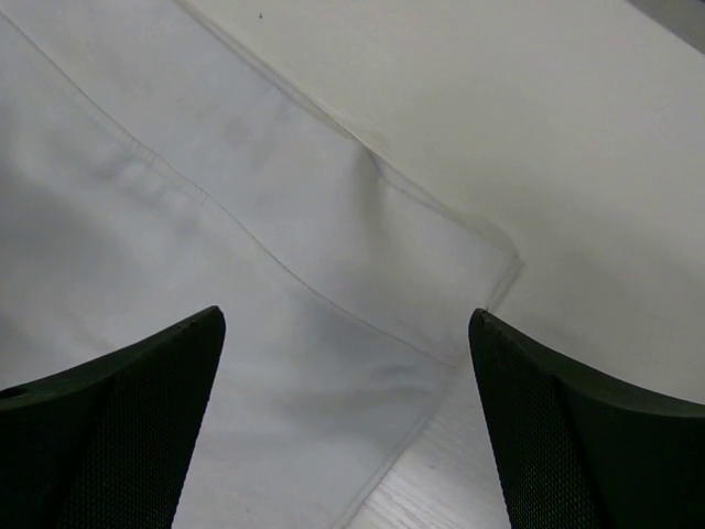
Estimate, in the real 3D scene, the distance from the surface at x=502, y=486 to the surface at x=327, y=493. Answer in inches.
Just about 5.8 in.
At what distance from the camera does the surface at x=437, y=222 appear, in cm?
21.9 cm.
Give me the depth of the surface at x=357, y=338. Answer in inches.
8.9 in or so.
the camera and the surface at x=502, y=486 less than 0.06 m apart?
no
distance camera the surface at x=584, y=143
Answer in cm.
Looks like 21.1 cm.
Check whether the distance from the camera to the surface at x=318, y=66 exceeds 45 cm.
no
